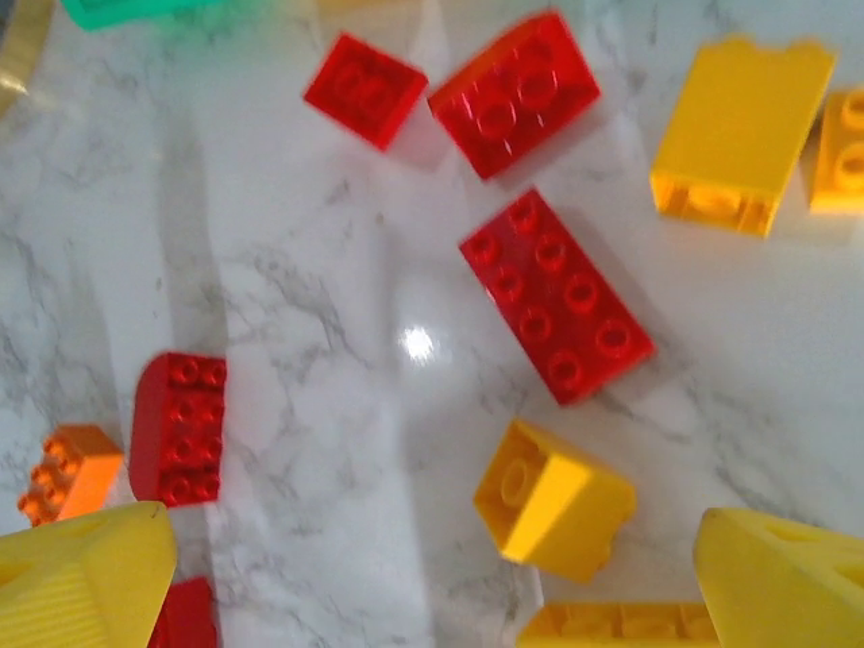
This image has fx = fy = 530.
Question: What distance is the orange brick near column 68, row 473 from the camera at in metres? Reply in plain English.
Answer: From the lens, the orange brick near column 68, row 473 is about 0.247 m away.

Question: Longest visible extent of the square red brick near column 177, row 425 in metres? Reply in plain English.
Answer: Taking its longest dimension, the square red brick near column 177, row 425 measures about 0.062 m.

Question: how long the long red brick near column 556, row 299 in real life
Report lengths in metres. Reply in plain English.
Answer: The actual length of the long red brick near column 556, row 299 is close to 0.062 m.

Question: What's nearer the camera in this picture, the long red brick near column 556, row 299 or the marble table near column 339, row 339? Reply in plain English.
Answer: When the long red brick near column 556, row 299 and the marble table near column 339, row 339 are compared by distance to the camera, the closer is the long red brick.

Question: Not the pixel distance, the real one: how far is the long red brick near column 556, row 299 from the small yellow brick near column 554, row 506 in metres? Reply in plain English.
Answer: distance from the long red brick near column 556, row 299 to the small yellow brick near column 554, row 506 is roughly 0.059 m

